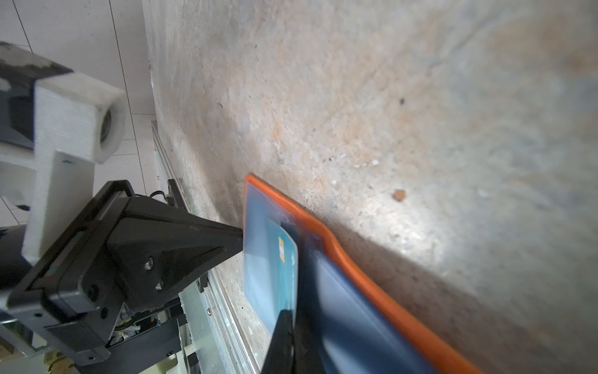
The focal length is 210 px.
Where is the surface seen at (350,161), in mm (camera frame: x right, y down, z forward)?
(22, -13, 75)

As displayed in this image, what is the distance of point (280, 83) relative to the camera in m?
0.10

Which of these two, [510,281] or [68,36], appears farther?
[68,36]

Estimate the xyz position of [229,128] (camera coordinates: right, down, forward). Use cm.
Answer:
(-4.5, -5.1, 15.6)

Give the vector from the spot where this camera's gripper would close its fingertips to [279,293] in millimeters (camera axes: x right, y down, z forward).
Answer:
(-4, -1, 27)

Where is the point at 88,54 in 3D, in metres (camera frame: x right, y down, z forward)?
(-0.373, -0.260, 0.392)

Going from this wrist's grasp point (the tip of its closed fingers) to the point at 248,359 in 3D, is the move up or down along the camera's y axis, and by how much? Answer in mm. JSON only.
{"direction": "down", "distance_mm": 102}

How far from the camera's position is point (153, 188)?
612 millimetres

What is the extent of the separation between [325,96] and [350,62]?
14 mm

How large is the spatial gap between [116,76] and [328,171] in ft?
1.82

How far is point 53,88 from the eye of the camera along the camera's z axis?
0.08 meters

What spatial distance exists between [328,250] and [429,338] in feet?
0.13

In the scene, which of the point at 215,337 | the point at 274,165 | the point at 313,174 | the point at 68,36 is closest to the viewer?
the point at 313,174

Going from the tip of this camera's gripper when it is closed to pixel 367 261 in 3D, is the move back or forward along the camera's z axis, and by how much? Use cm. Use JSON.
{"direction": "back", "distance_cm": 1.7}

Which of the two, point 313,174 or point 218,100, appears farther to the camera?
point 218,100

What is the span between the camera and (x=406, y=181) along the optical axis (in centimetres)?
6.1

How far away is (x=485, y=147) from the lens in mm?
46

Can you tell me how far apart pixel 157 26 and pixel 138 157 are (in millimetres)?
356

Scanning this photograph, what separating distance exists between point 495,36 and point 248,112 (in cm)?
11.1

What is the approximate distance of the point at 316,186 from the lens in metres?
0.09

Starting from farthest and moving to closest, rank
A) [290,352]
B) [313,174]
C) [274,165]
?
[274,165]
[313,174]
[290,352]

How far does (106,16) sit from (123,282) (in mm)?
490

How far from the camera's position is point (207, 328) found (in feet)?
1.18

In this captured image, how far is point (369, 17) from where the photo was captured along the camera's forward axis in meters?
0.06

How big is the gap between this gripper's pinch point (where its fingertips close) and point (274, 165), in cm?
7.3

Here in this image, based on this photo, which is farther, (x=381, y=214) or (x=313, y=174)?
(x=313, y=174)

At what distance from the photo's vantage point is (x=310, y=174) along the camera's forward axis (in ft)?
0.31
